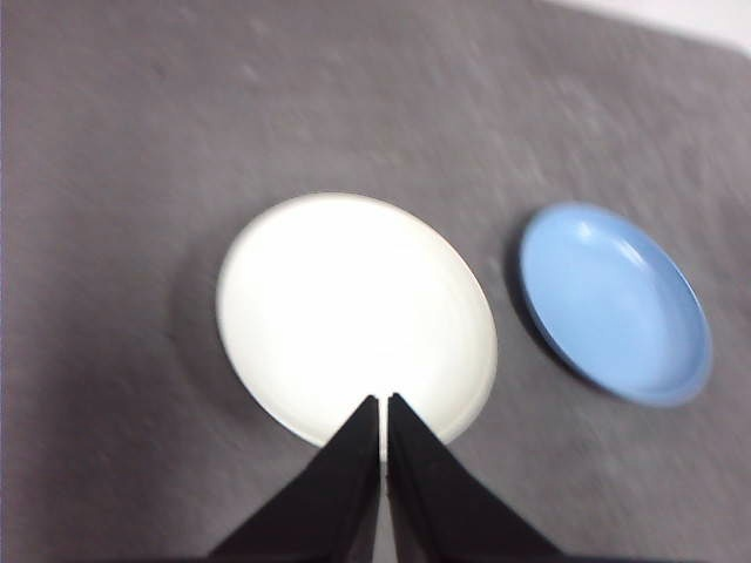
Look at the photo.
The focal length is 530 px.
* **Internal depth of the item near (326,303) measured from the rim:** 23 millimeters
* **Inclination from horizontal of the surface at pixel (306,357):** 2 deg
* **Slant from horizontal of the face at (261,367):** 33 deg
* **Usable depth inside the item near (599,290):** 18 millimeters
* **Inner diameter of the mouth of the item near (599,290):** 187 millimeters
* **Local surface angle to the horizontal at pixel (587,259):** 1 deg
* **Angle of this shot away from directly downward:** 37 deg
